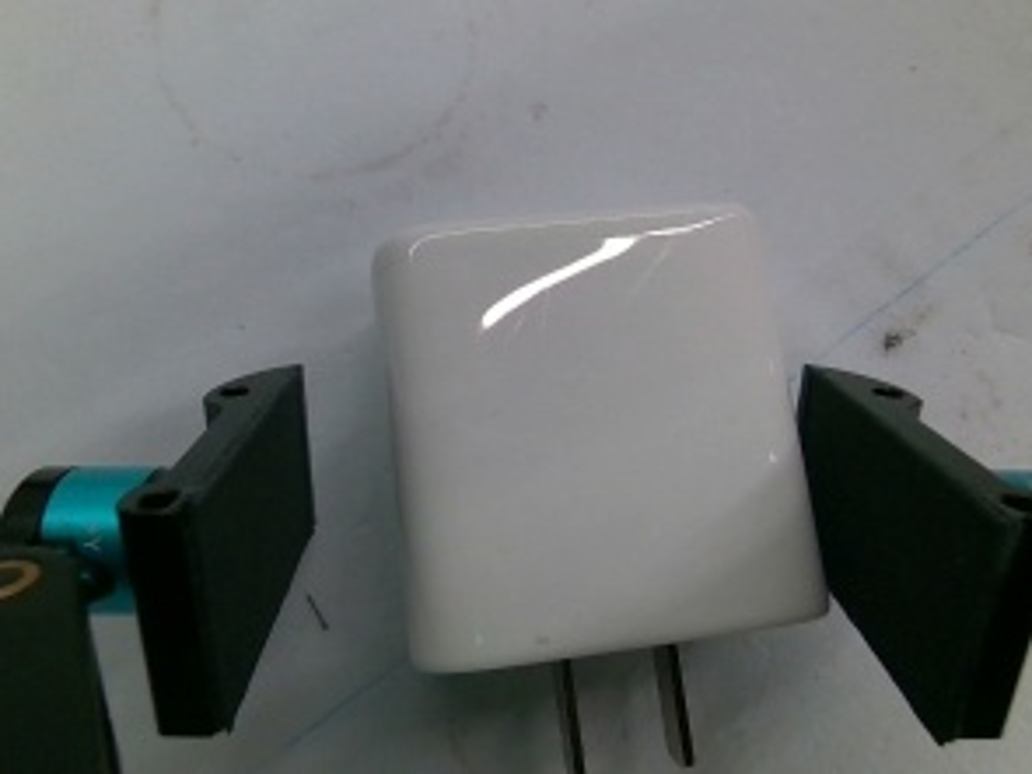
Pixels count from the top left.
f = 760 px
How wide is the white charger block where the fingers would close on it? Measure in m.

My estimate is 0.042 m.

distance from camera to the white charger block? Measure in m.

The white charger block sits about 0.082 m away.

